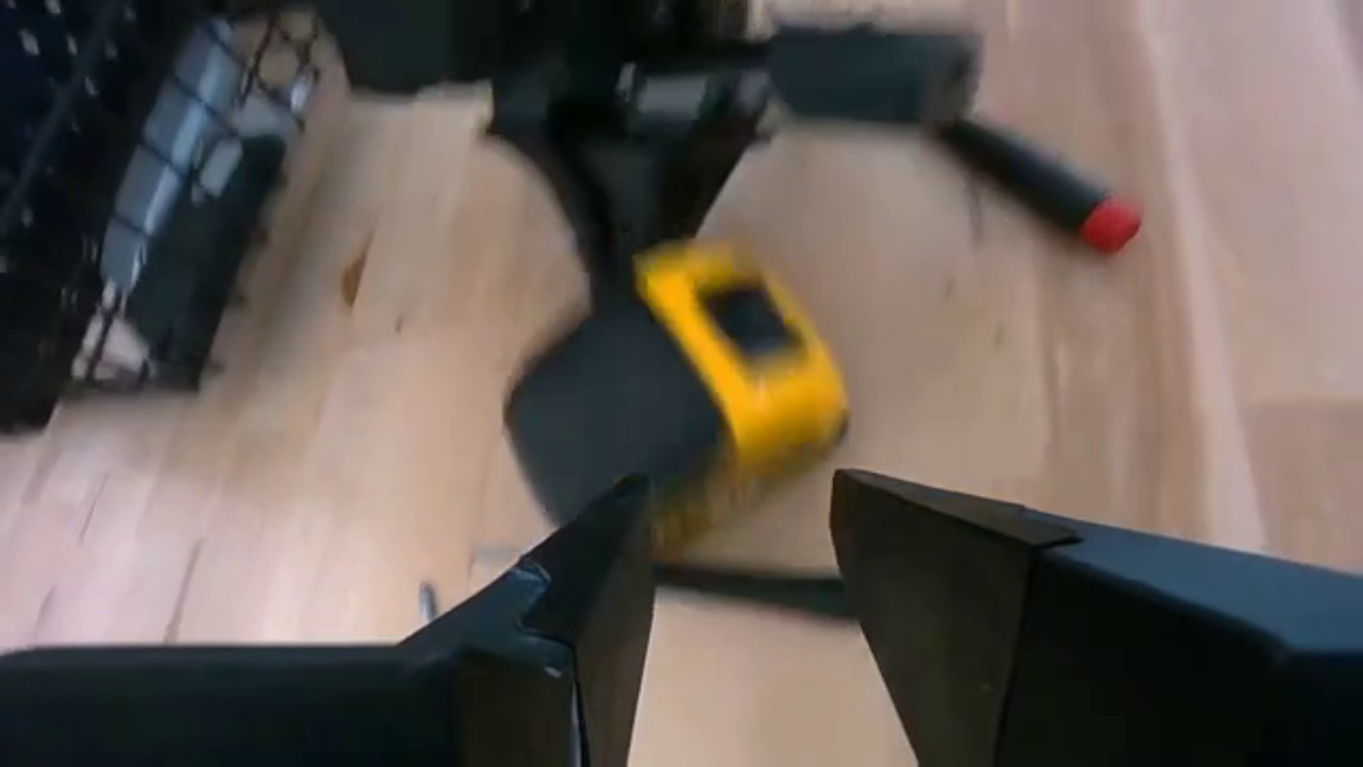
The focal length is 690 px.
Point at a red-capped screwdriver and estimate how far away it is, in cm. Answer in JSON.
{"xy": [1048, 188], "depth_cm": 20.1}
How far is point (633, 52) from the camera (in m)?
0.173
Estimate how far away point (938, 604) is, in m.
0.074
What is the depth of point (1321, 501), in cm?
16.3
